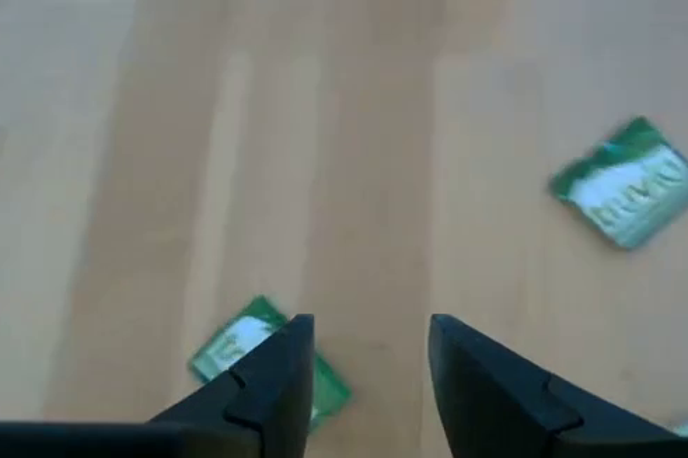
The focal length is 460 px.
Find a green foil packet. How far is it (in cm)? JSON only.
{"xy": [631, 186], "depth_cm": 17.7}
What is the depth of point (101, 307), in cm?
17.8
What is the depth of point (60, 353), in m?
0.175
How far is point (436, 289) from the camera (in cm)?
17.3
